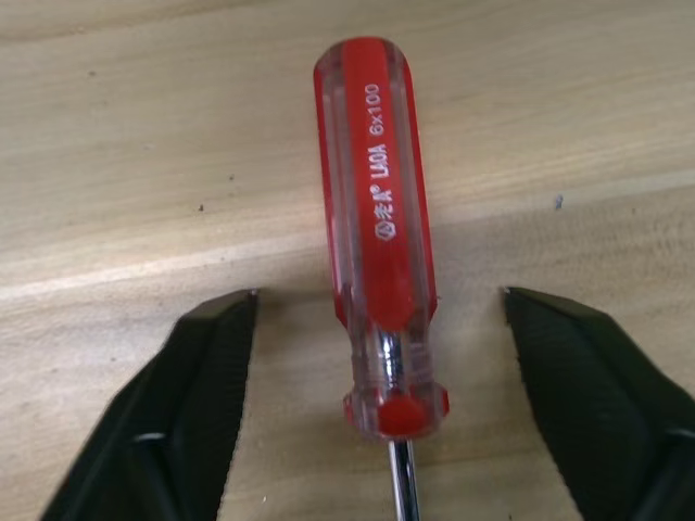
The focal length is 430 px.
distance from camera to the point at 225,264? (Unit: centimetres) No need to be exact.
10 centimetres
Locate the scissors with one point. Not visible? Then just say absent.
absent
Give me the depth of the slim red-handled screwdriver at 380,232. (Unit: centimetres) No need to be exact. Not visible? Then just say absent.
9 centimetres
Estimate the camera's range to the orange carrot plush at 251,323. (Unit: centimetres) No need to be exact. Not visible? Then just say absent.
absent
